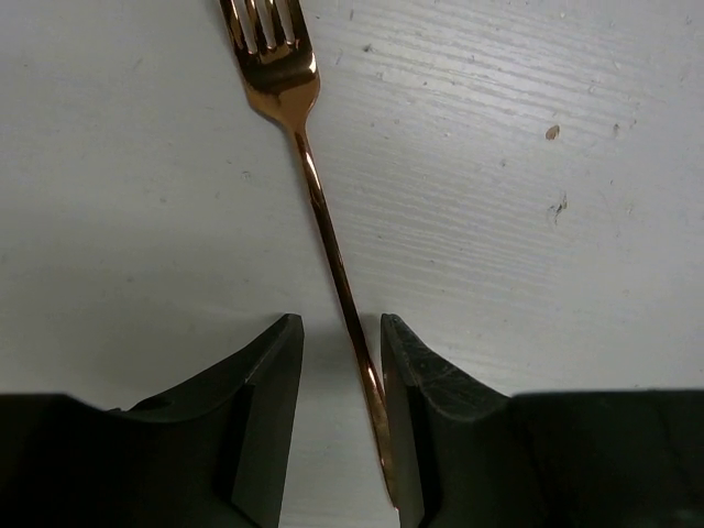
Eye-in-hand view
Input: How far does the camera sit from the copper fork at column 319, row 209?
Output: The depth is 14.1cm.
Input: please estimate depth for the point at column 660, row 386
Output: I'd say 17.8cm.
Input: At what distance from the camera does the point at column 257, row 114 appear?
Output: Around 13.5cm.
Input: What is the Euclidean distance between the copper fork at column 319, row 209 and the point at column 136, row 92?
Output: About 6.5cm, straight-line.
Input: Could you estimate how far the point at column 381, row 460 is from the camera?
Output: The depth is 16.7cm.
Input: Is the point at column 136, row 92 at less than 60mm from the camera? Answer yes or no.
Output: No.
